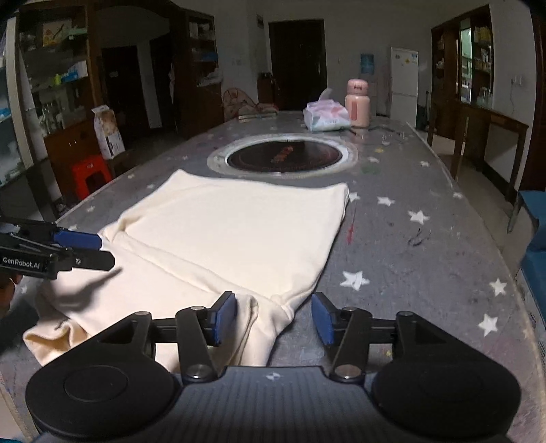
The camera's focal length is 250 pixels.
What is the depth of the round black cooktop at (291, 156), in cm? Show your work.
Actual span ≈ 23.6 cm
Edges: (227, 158), (341, 155)
Span in pixels = √((341 − 227)² + (158 − 155)²) = 114 px
Distance = focal length × actual span ÷ span in pixels = 250 × 23.6 ÷ 114 = 51.8 cm
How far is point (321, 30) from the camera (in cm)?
341.0
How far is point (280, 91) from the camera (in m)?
4.212
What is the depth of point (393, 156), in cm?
46.7
